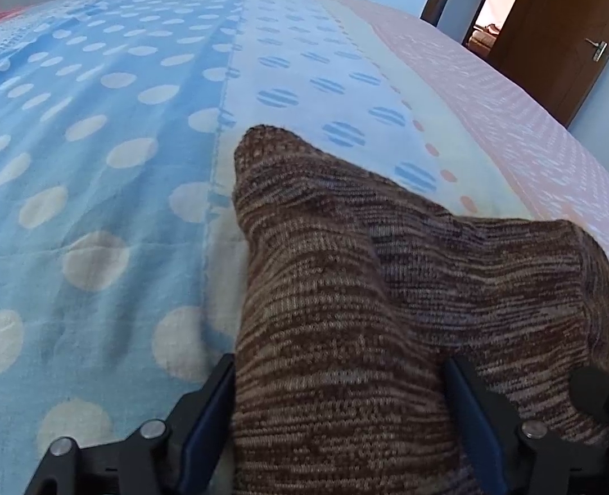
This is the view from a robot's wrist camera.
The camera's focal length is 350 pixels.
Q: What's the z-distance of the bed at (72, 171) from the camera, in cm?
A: That's 16 cm.
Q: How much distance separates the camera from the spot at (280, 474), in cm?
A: 7 cm from the camera.
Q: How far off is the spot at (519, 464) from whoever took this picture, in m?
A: Roughly 0.05 m.
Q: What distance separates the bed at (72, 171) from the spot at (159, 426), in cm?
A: Estimated: 15 cm.
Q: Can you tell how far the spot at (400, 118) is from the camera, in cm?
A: About 27 cm.
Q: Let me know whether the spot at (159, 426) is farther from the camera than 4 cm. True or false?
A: true
